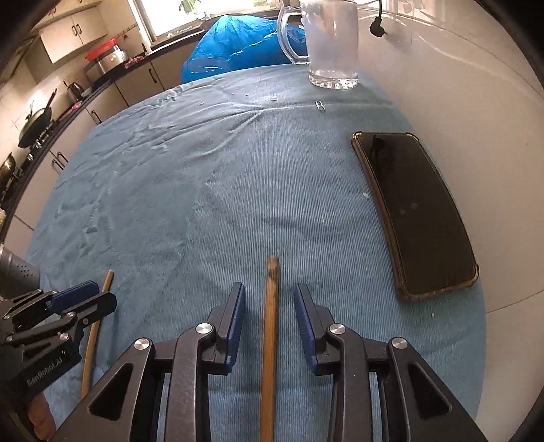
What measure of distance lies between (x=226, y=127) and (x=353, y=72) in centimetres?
21.0

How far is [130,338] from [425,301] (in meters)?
0.22

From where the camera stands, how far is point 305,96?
236 millimetres

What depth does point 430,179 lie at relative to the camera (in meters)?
0.14

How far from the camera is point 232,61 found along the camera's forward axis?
1.144 ft

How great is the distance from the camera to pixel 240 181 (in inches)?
6.94

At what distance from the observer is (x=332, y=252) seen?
0.14 metres

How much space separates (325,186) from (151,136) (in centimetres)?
26.0

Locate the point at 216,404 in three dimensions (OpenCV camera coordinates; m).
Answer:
(-0.033, 0.109, 0.098)

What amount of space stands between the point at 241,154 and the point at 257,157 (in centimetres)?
1.8

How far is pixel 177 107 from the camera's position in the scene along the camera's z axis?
11.07 inches

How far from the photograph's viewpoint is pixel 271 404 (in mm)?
93

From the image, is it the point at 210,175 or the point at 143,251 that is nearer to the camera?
the point at 143,251

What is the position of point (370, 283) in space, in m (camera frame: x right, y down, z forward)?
(0.066, 0.032, 0.122)

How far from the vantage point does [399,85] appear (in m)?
0.30

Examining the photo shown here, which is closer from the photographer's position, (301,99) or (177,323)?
(177,323)

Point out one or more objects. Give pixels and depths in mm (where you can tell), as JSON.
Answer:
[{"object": "darker worn chopstick", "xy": [270, 340], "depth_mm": 112}, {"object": "clear glass mug", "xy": [326, 41]}, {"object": "whole black phone", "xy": [415, 211], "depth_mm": 130}]

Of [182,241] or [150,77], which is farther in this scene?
[150,77]
